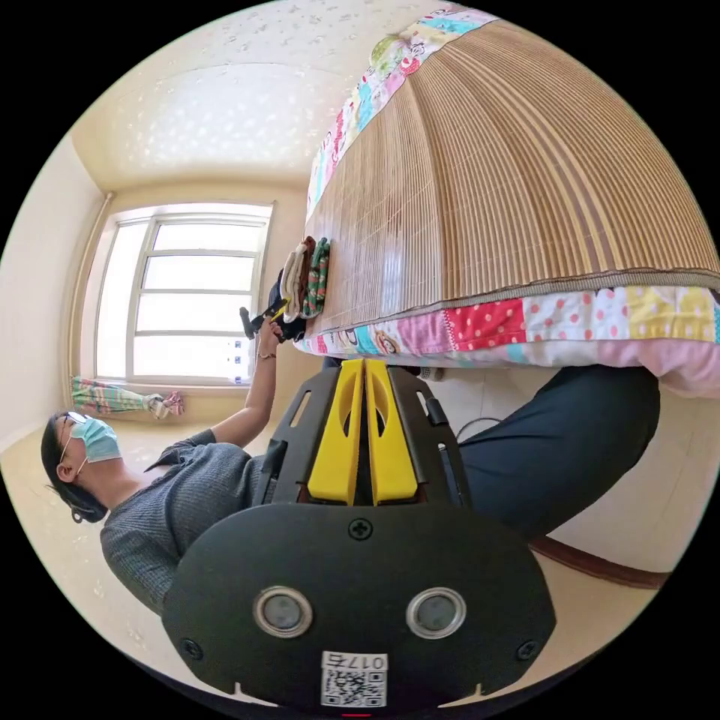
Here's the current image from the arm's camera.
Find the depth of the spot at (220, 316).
approximately 5.1 feet

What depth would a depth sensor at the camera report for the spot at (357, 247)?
approximately 1.5 feet

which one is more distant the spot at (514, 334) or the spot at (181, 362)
the spot at (181, 362)

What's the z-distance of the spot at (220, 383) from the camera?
approximately 5.1 feet

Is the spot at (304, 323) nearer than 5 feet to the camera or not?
yes

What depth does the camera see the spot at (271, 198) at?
approximately 4.4 feet

